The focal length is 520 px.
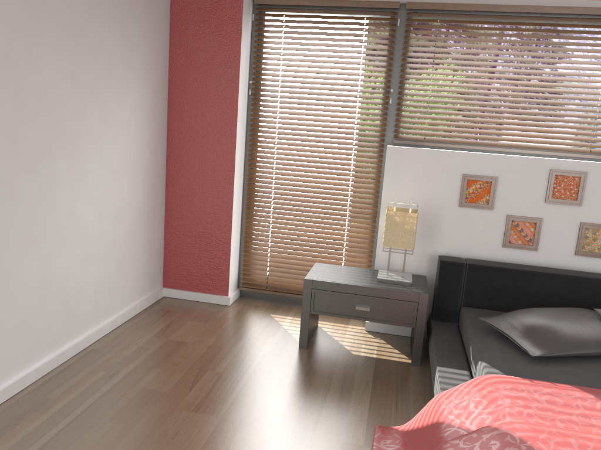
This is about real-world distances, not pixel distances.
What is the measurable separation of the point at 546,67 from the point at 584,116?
0.39m

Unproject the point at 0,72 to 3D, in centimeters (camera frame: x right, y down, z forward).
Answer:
(-120, -61, 208)

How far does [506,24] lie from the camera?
3.20 m

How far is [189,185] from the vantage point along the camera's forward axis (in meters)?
3.60

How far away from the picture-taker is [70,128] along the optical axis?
2542mm

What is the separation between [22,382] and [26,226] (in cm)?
72

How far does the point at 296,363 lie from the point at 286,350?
0.17m

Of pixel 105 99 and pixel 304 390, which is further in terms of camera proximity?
pixel 105 99

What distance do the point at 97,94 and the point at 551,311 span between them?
2.58 meters

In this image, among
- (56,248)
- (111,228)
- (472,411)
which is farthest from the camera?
(111,228)

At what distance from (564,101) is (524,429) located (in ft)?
7.52

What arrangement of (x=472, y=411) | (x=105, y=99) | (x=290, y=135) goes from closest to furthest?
(x=472, y=411) → (x=105, y=99) → (x=290, y=135)

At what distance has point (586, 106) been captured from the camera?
10.5 feet

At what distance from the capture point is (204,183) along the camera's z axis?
3578 mm

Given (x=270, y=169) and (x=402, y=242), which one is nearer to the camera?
(x=402, y=242)

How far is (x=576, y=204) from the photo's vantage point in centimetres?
303

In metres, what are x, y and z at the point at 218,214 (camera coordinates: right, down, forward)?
(-0.57, -0.08, 3.60)

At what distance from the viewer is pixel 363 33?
11.3 feet

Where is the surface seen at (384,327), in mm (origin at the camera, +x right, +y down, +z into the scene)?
(542, 667, 3372)

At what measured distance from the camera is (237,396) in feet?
8.08

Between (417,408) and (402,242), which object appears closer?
(417,408)

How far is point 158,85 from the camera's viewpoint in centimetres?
338

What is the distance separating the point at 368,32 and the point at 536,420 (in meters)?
2.57
